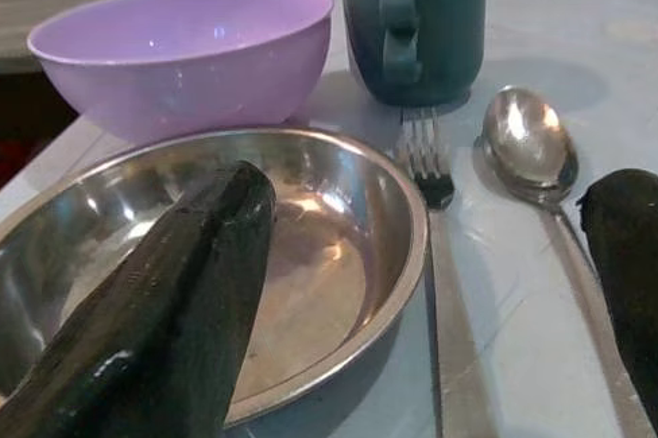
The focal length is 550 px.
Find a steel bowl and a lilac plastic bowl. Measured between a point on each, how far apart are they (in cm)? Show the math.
Steel bowl: pixel (349, 232), depth ≈ 20.5 cm
Lilac plastic bowl: pixel (169, 61), depth ≈ 20.8 cm
Gap across the image ≈ 9.4 cm
Depth gap = 20.8 - 20.5 = 0.3 cm
Straight-line distance = √(gap across the image² + depth gap²) = √(9.4² + 0.3²) = 9.4 cm
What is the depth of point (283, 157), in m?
0.23
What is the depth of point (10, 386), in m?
0.14
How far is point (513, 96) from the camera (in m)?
0.25
